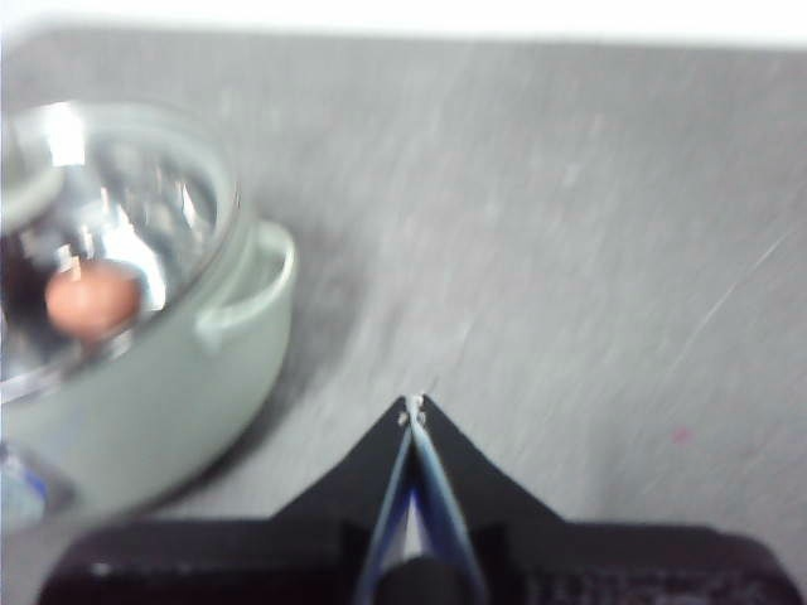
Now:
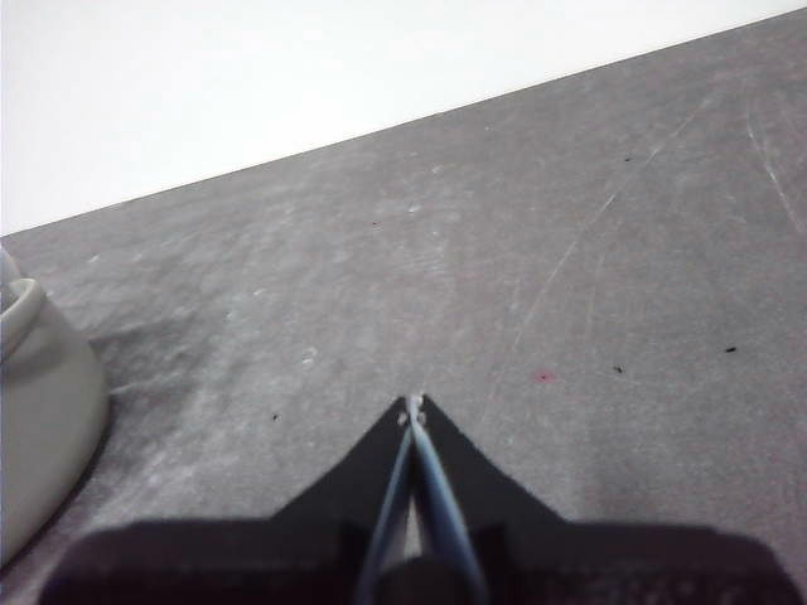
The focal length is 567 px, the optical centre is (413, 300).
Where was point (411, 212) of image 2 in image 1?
[568, 176]
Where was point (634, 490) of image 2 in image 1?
hidden
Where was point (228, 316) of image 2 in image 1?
[382, 243]
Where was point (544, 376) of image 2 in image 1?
[684, 430]
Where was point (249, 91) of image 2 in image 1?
out of view
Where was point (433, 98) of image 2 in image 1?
[603, 18]
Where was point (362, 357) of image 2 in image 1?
[516, 344]
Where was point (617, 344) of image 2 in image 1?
[753, 422]
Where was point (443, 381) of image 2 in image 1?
[591, 400]
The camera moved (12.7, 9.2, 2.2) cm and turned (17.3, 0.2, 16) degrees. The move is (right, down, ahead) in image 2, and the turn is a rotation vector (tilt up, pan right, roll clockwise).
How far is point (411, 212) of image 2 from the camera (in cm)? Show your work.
Match in image 1: (568, 176)
Lens distortion: small
Without the rotation = (568, 176) rotated by (-17.3, -0.2, -16) degrees = (546, 311)
Shift in x = 546 - 411 = 135 px
Pixels from centre = 546 - 413 = 133 px
Depth = (focal length · move right - pixels from centre · move ahead) / shift = (567 · 12.7 - 133 · 2.2) / 135 = (7200.9 - 292.6) / 135 = 6908.3 / 135 = 51.2 cm
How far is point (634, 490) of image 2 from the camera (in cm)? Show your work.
Match in image 1: hidden, so can't triangulate
Depth ≈ 23.1 cm
